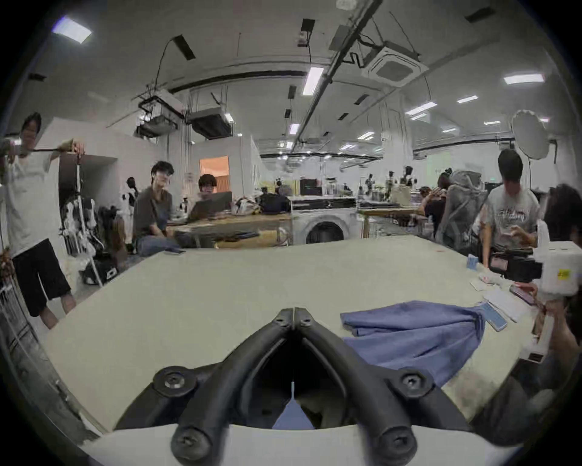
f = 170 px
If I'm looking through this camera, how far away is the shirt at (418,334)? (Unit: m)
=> 0.309 meters.
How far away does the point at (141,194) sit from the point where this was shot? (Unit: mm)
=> 1150 millimeters.
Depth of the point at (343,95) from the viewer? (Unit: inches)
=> 223.2 inches.
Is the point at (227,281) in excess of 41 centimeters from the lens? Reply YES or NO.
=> YES.
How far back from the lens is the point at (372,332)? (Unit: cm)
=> 35.6 centimeters.
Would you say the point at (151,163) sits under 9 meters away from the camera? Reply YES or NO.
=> YES.
